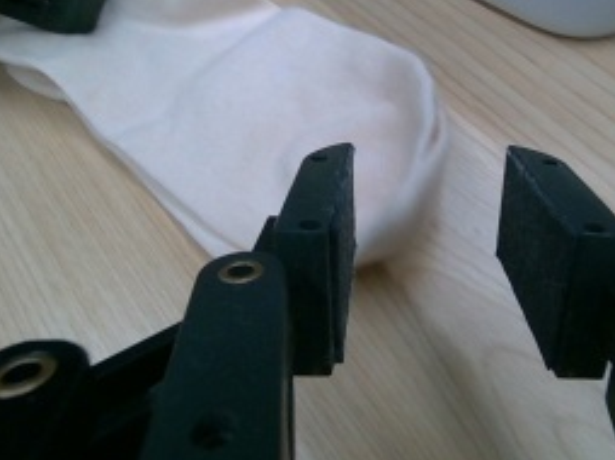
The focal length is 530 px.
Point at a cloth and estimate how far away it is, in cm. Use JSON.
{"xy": [214, 81], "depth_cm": 17.3}
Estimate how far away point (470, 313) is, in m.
0.134
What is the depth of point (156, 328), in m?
0.137
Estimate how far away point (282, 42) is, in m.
0.178
